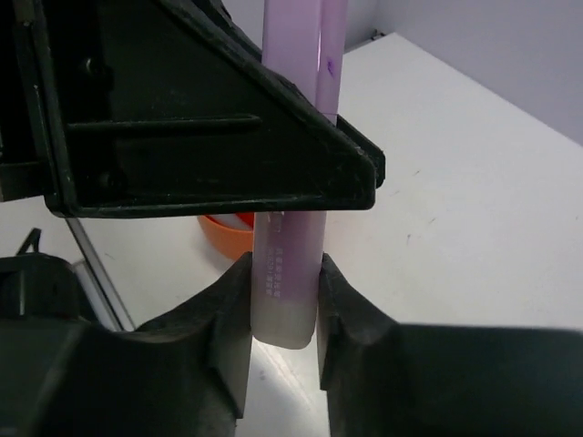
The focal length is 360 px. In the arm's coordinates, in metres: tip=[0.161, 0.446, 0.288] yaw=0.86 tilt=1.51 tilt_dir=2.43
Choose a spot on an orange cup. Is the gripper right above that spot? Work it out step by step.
Orange cup: pixel (231, 241)
Where the gripper would land: (285, 261)
Error right in the picture ≈ -0.069 m
Error up in the picture ≈ 0.132 m
Picture right, in the arm's axes = (cos(yaw), sin(yaw)) = (cos(0.86), sin(0.86)) = (0.652, 0.758)
Picture up, in the arm's axes = (-sin(yaw), cos(yaw)) = (-0.758, 0.652)
Move = error right × picture right + error up × picture up = -0.069 × (0.652, 0.758) + 0.132 × (-0.758, 0.652) = (-0.145, 0.034) m
Target = tip + move = (0.161, 0.446) + (-0.145, 0.034) = (0.016, 0.480) m
Distance to move = √((-0.145)² + 0.034²) = 0.149 m
Lined up (within 0.02 m)? 0.149 ≥ 0.02, so no
